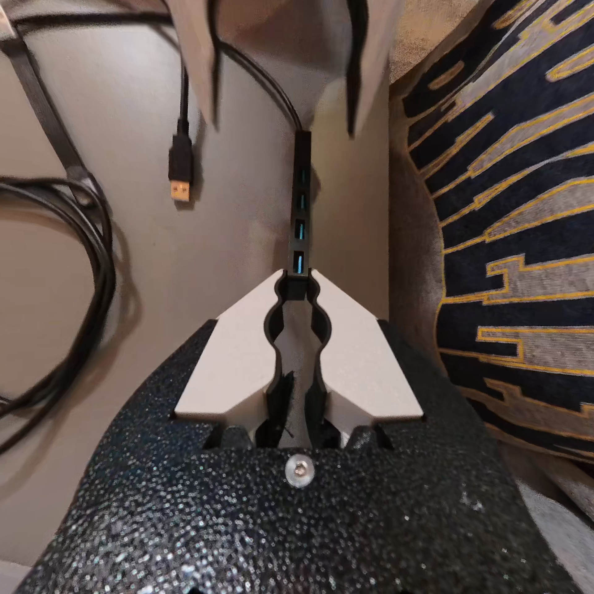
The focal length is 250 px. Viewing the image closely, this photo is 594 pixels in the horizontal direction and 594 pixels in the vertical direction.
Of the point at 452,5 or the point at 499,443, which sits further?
the point at 452,5

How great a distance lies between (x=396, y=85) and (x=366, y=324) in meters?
0.272

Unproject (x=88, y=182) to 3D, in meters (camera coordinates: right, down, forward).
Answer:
(-0.140, -0.077, 0.167)

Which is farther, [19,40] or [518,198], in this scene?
[19,40]

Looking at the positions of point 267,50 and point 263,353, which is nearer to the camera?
point 263,353

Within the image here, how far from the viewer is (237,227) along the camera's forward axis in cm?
18.6

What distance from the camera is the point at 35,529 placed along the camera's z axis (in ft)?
0.510

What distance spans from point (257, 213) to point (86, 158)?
123mm

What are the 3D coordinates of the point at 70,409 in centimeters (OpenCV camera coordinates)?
(-14.8, 7.3, 16.3)

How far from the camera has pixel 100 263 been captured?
0.552ft

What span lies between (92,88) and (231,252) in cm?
15.2

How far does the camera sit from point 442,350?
0.632 ft

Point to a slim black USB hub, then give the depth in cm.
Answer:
[300,205], 14.1 cm

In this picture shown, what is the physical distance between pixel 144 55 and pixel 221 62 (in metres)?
0.055

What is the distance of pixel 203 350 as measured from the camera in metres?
0.082

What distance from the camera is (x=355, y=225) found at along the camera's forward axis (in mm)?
199

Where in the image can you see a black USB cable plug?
(180, 170)

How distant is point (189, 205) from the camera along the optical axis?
0.183m

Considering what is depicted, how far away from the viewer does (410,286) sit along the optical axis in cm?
21.1
